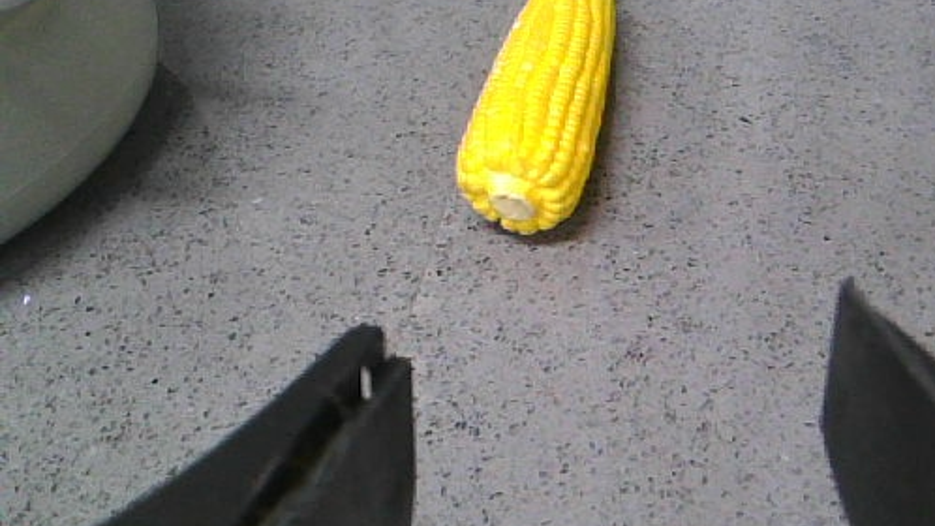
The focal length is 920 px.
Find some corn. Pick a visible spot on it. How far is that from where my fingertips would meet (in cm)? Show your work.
Where the fingertips would meet: at (618, 388), depth ≈ 11.7 cm
Corn: at (528, 145), depth ≈ 34.6 cm
Ahead = object depth - fingertip depth = 34.6 - 11.7 = 22.9 cm
Right of the fingertips ≈ -2.8 cm
Down from the fingertips ≈ -2.8 cm
Distance = √(ahead² + right² + down²) = √(22.9² + (-2.8)² + (-2.8)²) = 23.2 cm
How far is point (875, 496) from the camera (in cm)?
9.8
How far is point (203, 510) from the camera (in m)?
0.075
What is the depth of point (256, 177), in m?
0.402
